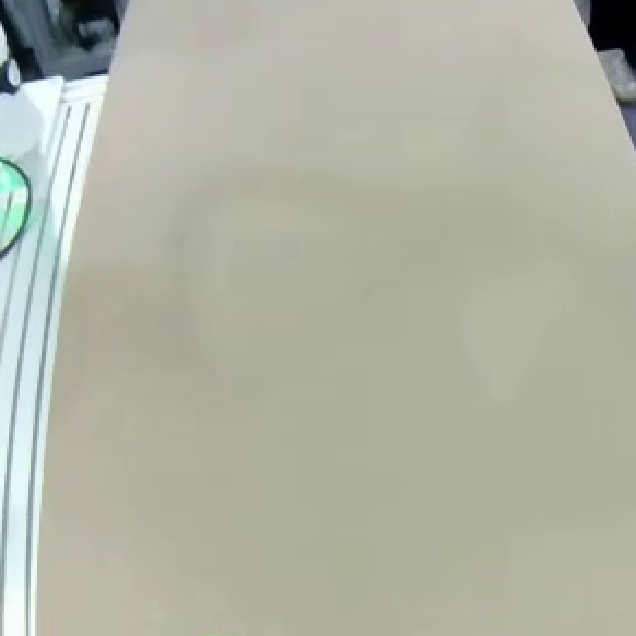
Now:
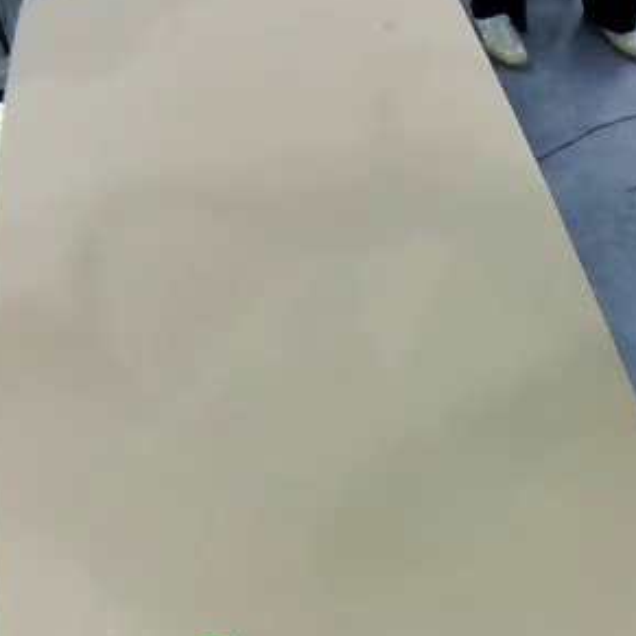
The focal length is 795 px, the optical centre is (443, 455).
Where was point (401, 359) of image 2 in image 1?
[492, 373]
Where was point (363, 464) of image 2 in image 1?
[442, 477]
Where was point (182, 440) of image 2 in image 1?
[255, 430]
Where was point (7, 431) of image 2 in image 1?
[74, 399]
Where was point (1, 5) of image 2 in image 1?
out of view
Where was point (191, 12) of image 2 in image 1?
[309, 2]
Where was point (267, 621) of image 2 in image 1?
[321, 628]
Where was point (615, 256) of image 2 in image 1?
out of view
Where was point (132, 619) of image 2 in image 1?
[179, 608]
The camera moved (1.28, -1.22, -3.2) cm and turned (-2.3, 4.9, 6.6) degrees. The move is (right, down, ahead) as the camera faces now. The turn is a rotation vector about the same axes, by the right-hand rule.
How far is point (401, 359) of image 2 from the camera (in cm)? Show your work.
In image 1: (492, 373)
Lens distortion: small
With the camera's turn undone = (492, 373) rotated by (2.3, -4.9, -6.6) degrees = (413, 340)
Parallax in y = 340 - 359 = -19 px
Pixels from centre = 340 - 455 = -115 px
Depth = (focal length * move down - pixels from centre * move ahead) / parallax = (795 * (-1.22) - (-115) * (-3.2)) / (-19) = (-969.9 - 368) / (-19) = -1337.9 / (-19) = 70.4 cm
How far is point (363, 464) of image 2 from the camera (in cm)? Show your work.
In image 1: (442, 477)
Lens distortion: small
With the camera's turn undone = (442, 477) rotated by (2.3, -4.9, -6.6) degrees = (375, 449)
Parallax in y = 449 - 464 = -15 px
Pixels from centre = 449 - 455 = -6 px
Depth = (focal length * move down - pixels from centre * move ahead) / parallax = (795 * (-1.22) - (-6) * (-3.2)) / (-15) = (-969.9 - 19.2) / (-15) = -989.1 / (-15) = 65.9 cm
